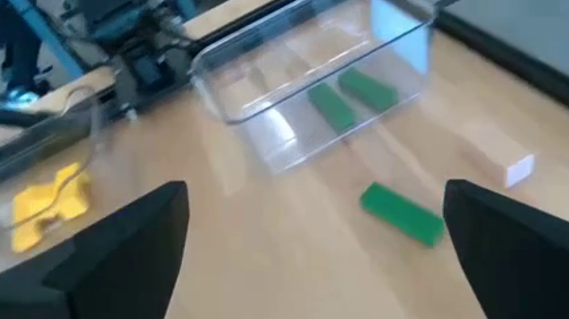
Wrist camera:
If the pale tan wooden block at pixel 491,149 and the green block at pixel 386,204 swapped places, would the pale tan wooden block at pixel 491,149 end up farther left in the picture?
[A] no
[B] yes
B
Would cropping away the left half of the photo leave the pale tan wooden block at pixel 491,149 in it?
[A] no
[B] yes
B
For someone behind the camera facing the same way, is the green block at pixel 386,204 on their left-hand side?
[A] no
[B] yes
A
